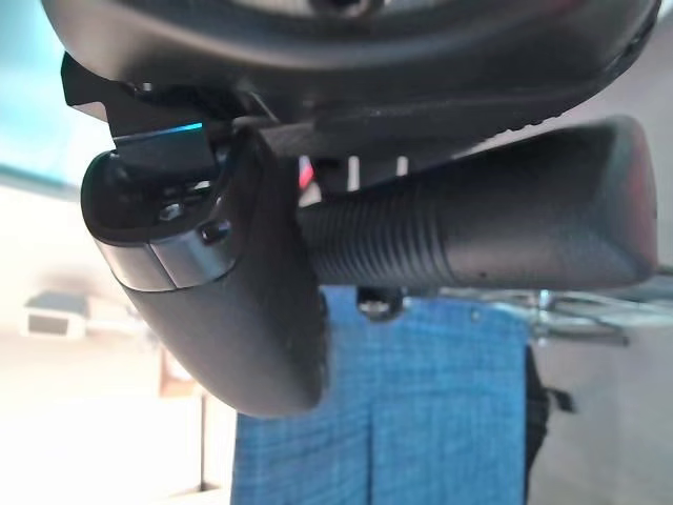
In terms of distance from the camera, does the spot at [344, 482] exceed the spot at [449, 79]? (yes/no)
Yes.
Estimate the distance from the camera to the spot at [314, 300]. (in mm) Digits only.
77
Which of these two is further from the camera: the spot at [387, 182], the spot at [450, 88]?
spot at [387, 182]
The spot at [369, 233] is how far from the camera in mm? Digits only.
67
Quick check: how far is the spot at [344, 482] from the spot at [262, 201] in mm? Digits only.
158
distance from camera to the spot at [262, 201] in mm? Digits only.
59
